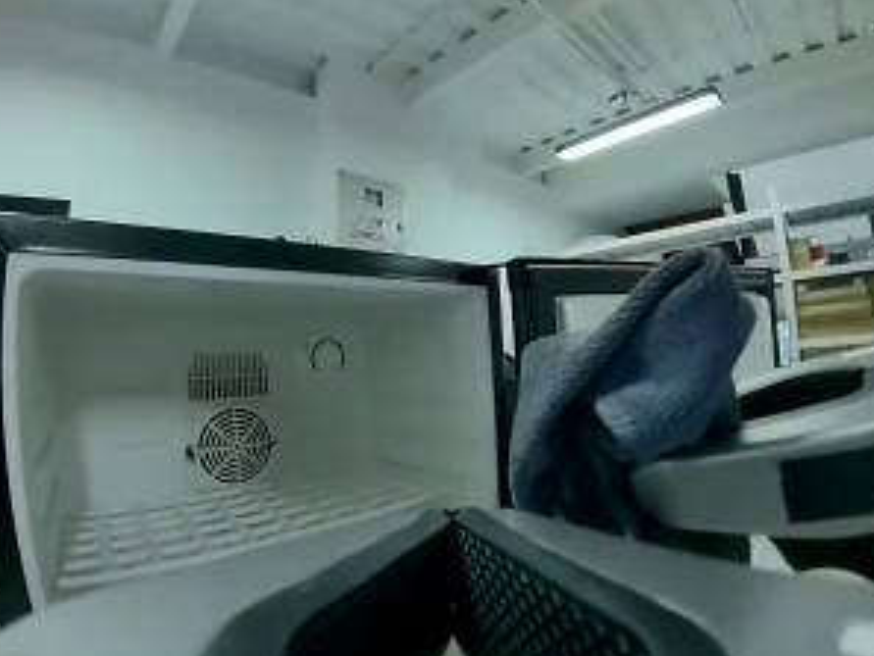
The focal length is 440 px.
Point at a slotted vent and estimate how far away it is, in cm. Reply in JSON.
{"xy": [219, 375], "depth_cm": 44.8}
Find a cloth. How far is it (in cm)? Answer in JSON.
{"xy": [616, 395], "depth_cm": 11.8}
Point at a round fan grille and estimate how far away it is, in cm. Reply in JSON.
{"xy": [236, 442], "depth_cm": 44.0}
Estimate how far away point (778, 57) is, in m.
2.366
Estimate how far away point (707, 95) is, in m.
2.258
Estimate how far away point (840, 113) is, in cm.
248.2
